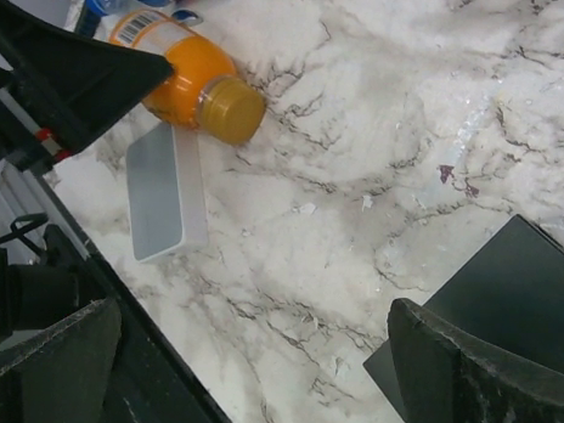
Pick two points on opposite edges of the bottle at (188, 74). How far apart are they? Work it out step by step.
Physical size ~ 6.3 cm
Edges: (159, 118), (210, 41)
Size in pixels = sqrt((210 - 159)**2 + (118 - 41)**2) = 92 px
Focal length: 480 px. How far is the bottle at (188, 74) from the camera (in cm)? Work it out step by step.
Distance from the camera = focal length * physical size / size in pixels = 480 * 6.3 / 92 = 32.9 cm
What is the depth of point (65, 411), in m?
0.11
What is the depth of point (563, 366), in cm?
17.7
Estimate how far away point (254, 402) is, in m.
0.31
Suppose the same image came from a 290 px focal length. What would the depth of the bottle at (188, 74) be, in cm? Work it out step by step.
Distance from the camera = focal length * physical size / size in pixels = 290 * 6.3 / 92 = 19.9 cm
